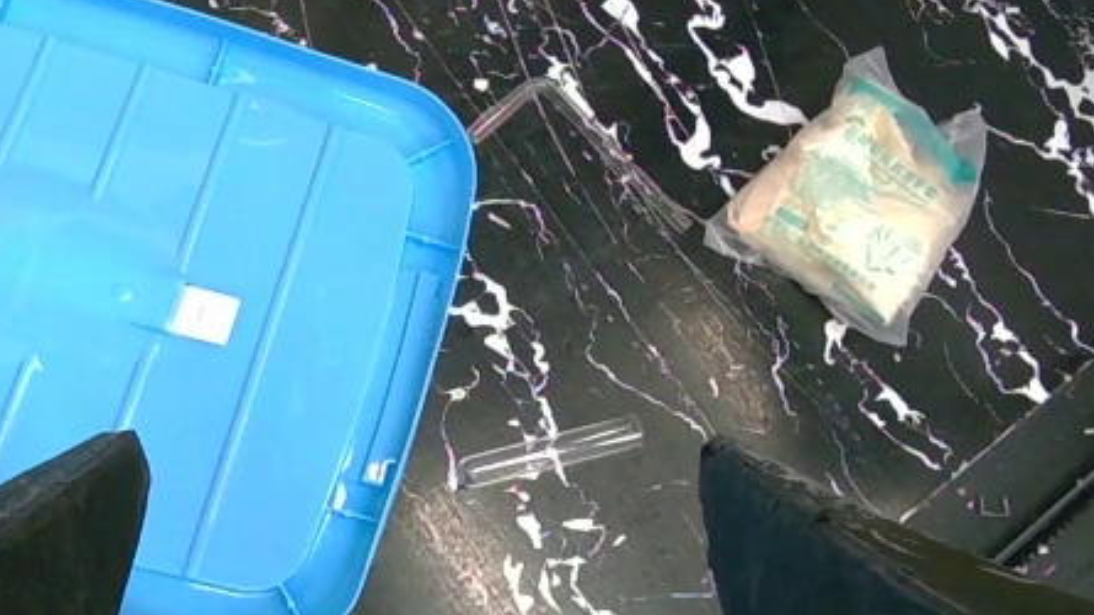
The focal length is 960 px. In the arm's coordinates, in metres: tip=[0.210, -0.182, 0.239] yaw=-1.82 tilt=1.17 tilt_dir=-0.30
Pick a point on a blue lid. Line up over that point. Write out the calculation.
Blue lid: at (8, 249)
Spot straight below the gripper: (349, 555)
Offset right in the image ≈ -0.136 m
Offset up in the image ≈ 0.113 m
Image right, in the arm's axes = (cos(yaw), sin(yaw)) = (cos(-1.82), sin(-1.82)) = (-0.247, -0.969)
Image up, in the arm's axes = (-sin(yaw), cos(yaw)) = (0.969, -0.247)
Move = offset right * image right + offset up * image up = -0.136 * (-0.247, -0.969) + 0.113 * (0.969, -0.247) = (0.143, 0.104) m
Target = tip + move = (0.210, -0.182) + (0.143, 0.104) = (0.353, -0.078) m
Distance to move = sqrt(0.143^2 + 0.104^2) = 0.177 m
Lined up already (within 0.02 m)? 0.177 >= 0.02, so no
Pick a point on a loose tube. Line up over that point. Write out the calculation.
Loose tube: at (549, 453)
Spot straight below the gripper: (349, 555)
Offset right in the image ≈ 0.078 m
Offset up in the image ≈ 0.042 m
Image right, in the arm's axes = (cos(yaw), sin(yaw)) = (cos(-1.82), sin(-1.82)) = (-0.247, -0.969)
Image up, in the arm's axes = (-sin(yaw), cos(yaw)) = (0.969, -0.247)
Move = offset right * image right + offset up * image up = 0.078 * (-0.247, -0.969) + 0.042 * (0.969, -0.247) = (0.021, -0.086) m
Target = tip + move = (0.210, -0.182) + (0.021, -0.086) = (0.231, -0.268) m
Distance to move = sqrt(0.021^2 + (-0.086)^2) = 0.089 m
Lined up already (within 0.02 m)? 0.089 >= 0.02, so no
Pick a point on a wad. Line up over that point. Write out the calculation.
Wad: at (856, 198)
Spot straight below the gripper: (349, 555)
Offset right in the image ≈ 0.205 m
Offset up in the image ≈ 0.147 m
Image right, in the arm's axes = (cos(yaw), sin(yaw)) = (cos(-1.82), sin(-1.82)) = (-0.247, -0.969)
Image up, in the arm's axes = (-sin(yaw), cos(yaw)) = (0.969, -0.247)
Move = offset right * image right + offset up * image up = 0.205 * (-0.247, -0.969) + 0.147 * (0.969, -0.247) = (0.092, -0.235) m
Target = tip + move = (0.210, -0.182) + (0.092, -0.235) = (0.302, -0.417) m
Distance to move = sqrt(0.092^2 + (-0.235)^2) = 0.252 m
Lined up already (within 0.02 m)? 0.252 >= 0.02, so no
